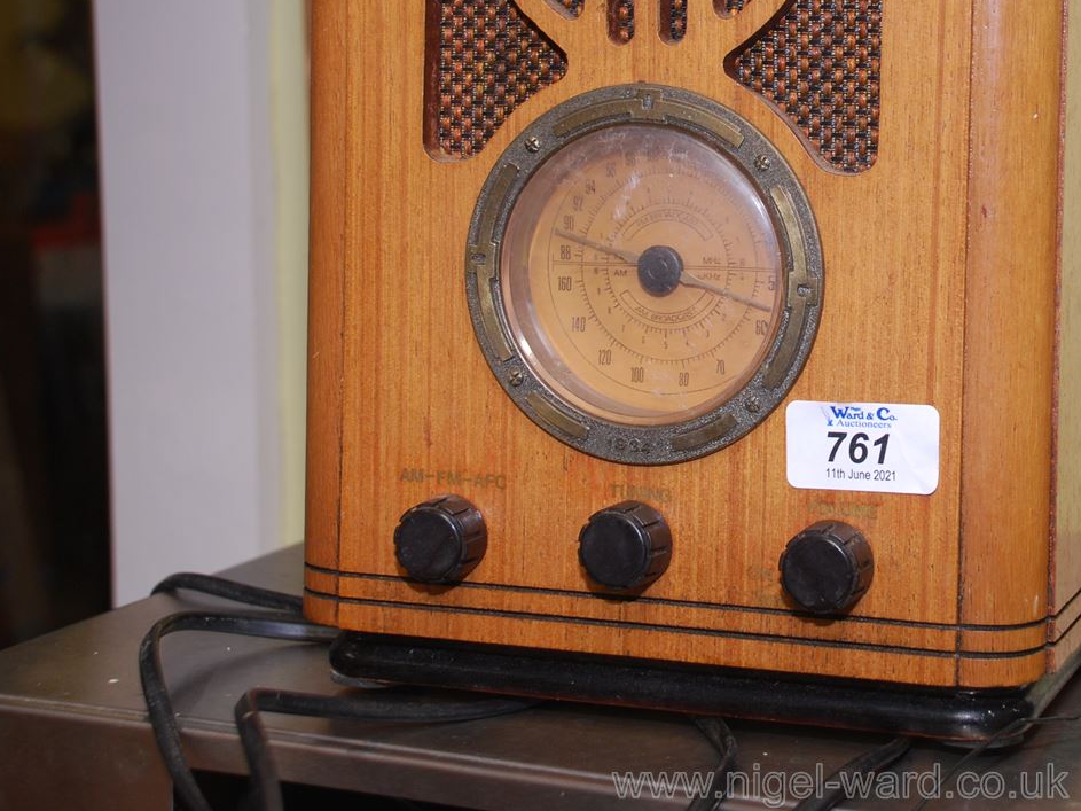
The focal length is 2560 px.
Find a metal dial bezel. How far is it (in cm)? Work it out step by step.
Location: (777, 210)
Opposite edges: (615, 85), (678, 462)
Size in pixels = √((678 - 615)² + (462 - 85)²) = 382 px
True size ≈ 10.1 cm
Distance = focal length · true size / size in pixels = 2560 · 10.1 / 382 = 67.7 cm
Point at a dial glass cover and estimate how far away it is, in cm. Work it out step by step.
Location: (641, 275)
Opposite edges: (604, 127), (681, 420)
Size in pixels = √((681 - 604)² + (420 - 127)²) = 303 px
True size ≈ 8.1 cm
Distance = focal length · true size / size in pixels = 2560 · 8.1 / 303 = 68.4 cm
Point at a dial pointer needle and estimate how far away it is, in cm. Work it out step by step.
Location: (683, 277)
Opposite edges: (554, 231), (770, 309)
Size in pixels = √((770 - 554)² + (309 - 231)²) = 230 px
True size ≈ 6.1 cm
Distance = focal length · true size / size in pixels = 2560 · 6.1 / 230 = 67.9 cm
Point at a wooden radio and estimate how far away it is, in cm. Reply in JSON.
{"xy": [731, 157], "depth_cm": 67.0}
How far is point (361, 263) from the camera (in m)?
0.70
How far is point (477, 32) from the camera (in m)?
0.70
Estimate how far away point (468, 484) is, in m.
0.69
